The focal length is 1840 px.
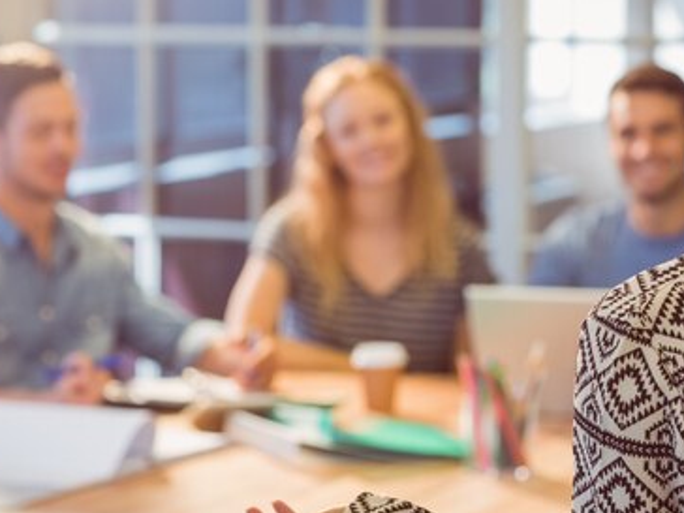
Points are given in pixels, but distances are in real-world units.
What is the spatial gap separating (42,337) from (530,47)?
150 centimetres

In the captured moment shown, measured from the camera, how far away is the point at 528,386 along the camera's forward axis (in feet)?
9.70

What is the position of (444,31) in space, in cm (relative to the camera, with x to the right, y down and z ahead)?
(27, -59, 477)

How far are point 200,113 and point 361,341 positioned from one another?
4.22 feet

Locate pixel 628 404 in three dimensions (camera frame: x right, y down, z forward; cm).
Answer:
(21, 11, 131)

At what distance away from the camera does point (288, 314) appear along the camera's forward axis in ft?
13.8

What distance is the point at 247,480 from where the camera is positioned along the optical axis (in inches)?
112

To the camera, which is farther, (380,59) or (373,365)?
(380,59)

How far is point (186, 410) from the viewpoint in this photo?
3338 millimetres

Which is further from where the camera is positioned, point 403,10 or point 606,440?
point 403,10

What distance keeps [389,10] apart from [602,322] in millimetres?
3593

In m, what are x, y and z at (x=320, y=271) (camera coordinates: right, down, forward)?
(-0.05, 0.03, 4.09)

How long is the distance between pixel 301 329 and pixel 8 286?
2.18 feet

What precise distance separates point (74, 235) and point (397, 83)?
805mm

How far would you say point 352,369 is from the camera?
387 centimetres

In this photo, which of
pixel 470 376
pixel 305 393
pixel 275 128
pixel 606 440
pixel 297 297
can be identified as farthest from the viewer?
pixel 275 128

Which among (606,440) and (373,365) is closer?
(606,440)

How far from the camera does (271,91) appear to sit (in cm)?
504

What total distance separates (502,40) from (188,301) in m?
1.22

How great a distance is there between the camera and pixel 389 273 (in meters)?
4.10

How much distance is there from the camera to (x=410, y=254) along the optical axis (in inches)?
162

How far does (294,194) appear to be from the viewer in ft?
13.9

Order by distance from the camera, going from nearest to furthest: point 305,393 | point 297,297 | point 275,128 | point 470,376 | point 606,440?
point 606,440, point 470,376, point 305,393, point 297,297, point 275,128
